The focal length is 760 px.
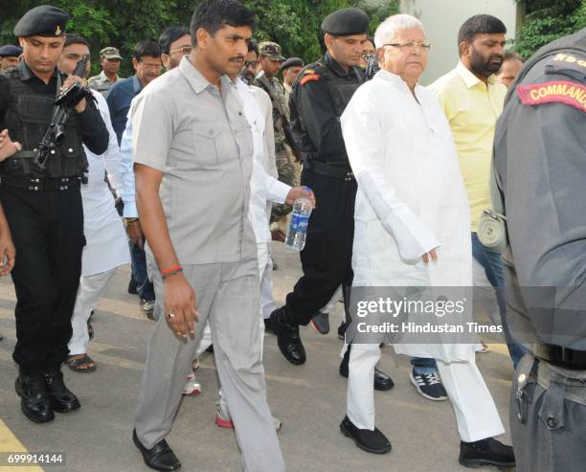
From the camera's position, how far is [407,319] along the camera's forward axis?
12.5 ft

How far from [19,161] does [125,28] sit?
674 inches

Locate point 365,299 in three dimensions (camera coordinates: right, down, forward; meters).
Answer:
(0.37, 0.32, 3.86)

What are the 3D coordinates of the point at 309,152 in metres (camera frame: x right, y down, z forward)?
(0.11, -0.54, 4.89)

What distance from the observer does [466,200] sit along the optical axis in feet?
12.5

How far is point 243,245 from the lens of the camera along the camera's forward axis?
3.44 meters

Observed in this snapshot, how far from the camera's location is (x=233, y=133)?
3328 millimetres

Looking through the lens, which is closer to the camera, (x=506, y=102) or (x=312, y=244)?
(x=506, y=102)

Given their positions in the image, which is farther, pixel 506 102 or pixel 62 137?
pixel 62 137

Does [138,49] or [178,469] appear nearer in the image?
[178,469]

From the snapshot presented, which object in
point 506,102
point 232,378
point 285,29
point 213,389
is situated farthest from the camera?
point 285,29

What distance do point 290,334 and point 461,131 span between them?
174 centimetres

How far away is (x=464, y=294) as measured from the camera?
3.73 metres

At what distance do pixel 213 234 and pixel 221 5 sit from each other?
99cm

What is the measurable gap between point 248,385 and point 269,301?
2.51 meters

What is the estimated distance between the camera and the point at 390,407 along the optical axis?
4508mm

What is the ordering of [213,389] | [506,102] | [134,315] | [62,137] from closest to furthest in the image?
1. [506,102]
2. [62,137]
3. [213,389]
4. [134,315]

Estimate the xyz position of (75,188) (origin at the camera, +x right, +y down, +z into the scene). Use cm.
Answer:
(-120, -26, 419)

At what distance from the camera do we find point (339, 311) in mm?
6402

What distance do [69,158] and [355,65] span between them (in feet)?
6.43

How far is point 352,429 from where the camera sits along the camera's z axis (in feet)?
13.1

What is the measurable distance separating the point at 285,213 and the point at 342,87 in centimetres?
278

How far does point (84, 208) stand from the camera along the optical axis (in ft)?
16.5
